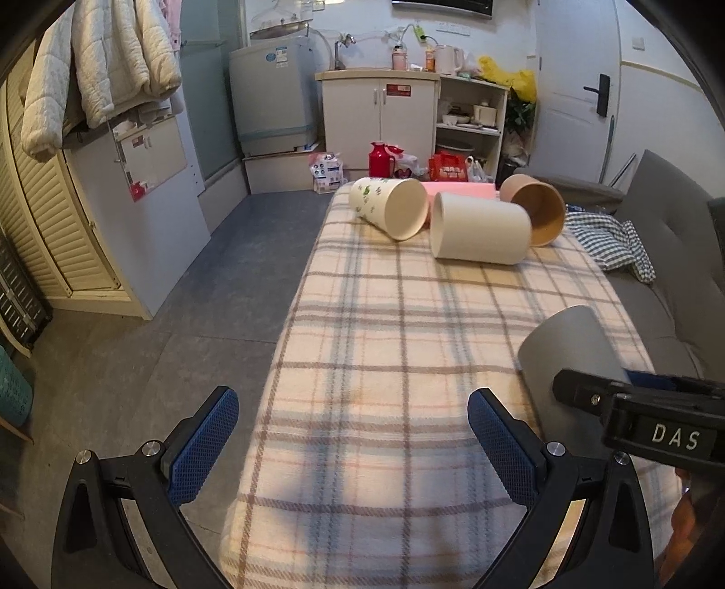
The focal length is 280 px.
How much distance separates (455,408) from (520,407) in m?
0.053

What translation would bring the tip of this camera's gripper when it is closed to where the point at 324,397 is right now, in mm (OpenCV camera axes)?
(-18, 25, 54)

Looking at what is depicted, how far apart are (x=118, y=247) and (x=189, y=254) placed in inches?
18.17

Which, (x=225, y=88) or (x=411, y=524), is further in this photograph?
(x=225, y=88)

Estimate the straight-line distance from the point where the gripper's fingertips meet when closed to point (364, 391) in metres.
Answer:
0.061

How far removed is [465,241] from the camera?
250 millimetres

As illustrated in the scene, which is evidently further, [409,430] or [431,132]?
[431,132]

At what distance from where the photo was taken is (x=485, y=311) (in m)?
0.234

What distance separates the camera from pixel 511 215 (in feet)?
0.774

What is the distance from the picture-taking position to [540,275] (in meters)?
0.269

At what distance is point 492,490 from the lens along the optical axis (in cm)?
13.0

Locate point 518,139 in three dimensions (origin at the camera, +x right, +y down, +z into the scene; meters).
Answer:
(1.260, -1.285, 1.523)

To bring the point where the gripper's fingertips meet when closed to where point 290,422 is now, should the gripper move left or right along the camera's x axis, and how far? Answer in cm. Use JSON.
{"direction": "left", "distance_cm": 4.0}

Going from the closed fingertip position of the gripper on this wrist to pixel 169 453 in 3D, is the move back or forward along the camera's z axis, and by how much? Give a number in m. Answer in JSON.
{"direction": "back", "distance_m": 0.070}

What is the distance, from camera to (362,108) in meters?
1.393

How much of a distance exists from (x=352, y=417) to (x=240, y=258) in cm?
120.3

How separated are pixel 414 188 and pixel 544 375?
0.232 m

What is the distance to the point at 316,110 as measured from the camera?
1.497 meters

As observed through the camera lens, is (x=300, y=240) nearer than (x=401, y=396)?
No

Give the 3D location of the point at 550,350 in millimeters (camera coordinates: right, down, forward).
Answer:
(124, 25, 140)

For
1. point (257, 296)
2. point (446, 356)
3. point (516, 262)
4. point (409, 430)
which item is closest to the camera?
point (409, 430)

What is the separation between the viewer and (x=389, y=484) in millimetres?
141

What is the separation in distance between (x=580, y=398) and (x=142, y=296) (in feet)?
4.122

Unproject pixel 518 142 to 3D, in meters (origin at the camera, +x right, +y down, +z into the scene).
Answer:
(1.266, -1.267, 1.543)

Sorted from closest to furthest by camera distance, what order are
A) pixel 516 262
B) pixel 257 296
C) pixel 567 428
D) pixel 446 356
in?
1. pixel 567 428
2. pixel 446 356
3. pixel 516 262
4. pixel 257 296

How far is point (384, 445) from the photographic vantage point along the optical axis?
16.0 centimetres

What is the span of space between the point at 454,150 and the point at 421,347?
1829mm
